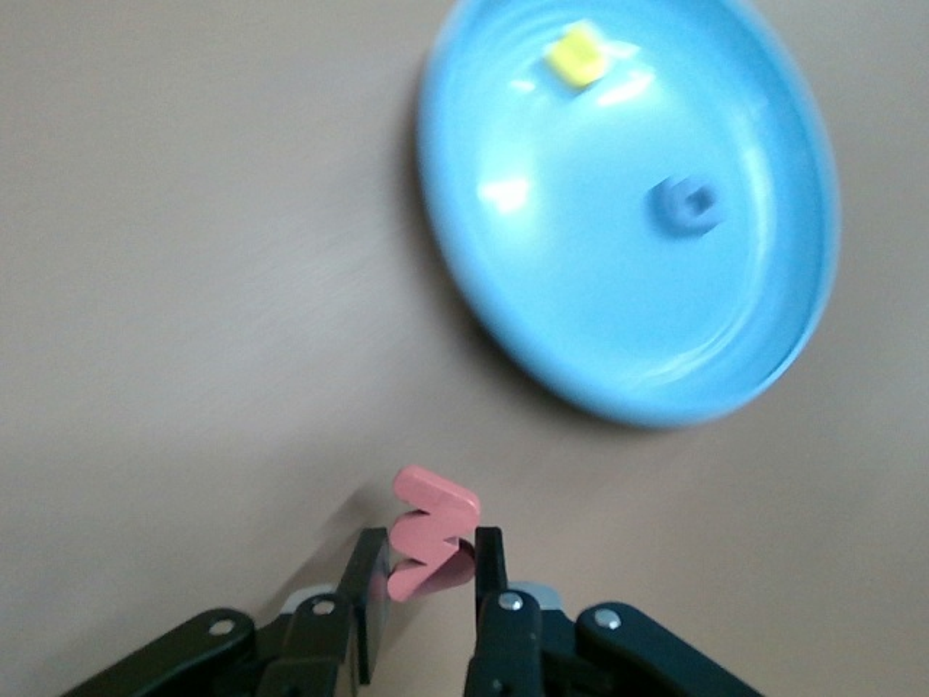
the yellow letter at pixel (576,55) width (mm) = 22
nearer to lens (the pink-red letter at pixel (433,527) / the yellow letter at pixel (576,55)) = pink-red letter
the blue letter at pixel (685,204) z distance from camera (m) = 0.249
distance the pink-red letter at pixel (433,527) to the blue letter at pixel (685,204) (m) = 0.185
